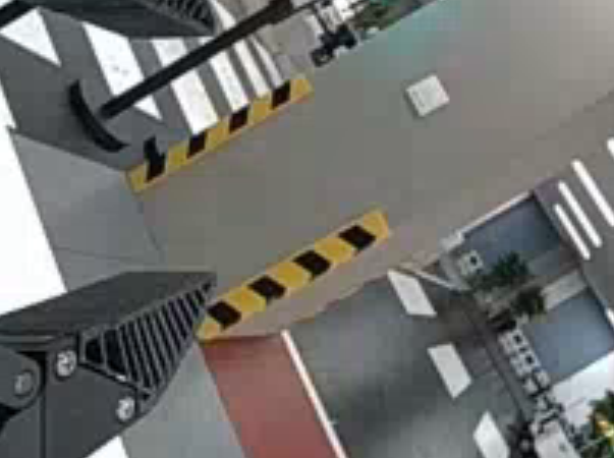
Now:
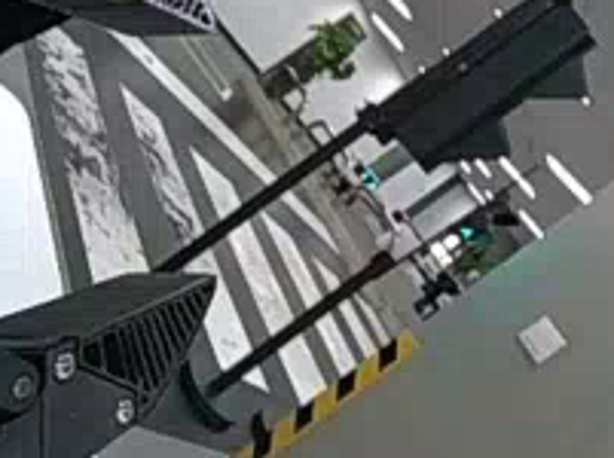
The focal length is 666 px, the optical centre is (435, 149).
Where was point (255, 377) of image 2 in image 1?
[147, 105]
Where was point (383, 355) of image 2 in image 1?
[276, 96]
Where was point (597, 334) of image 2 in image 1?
[478, 95]
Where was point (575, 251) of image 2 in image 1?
[471, 17]
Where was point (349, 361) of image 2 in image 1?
[242, 98]
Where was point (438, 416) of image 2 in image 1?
[324, 154]
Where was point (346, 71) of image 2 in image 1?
out of view
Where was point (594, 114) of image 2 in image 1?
out of view
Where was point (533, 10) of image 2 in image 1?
out of view
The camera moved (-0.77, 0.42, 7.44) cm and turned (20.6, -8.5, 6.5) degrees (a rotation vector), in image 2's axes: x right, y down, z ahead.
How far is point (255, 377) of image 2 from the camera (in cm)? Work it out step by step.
In image 1: (147, 105)
Lens distortion: small
Corrected for the turn = (147, 105) rotated by (-20.6, 8.5, -6.5) degrees = (258, 374)
Disparity in x = 258 - 255 = 3 px, too small to triangulate
Depth by eye ~ 322.6 cm
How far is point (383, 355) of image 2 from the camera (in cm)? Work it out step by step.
In image 1: (276, 96)
Lens distortion: small
Corrected for the turn = (276, 96) rotated by (-20.6, 8.5, -6.5) degrees = (383, 352)
Disparity in y = 352 - 355 = -3 px, too small to triangulate
Depth by eye ~ 247.9 cm
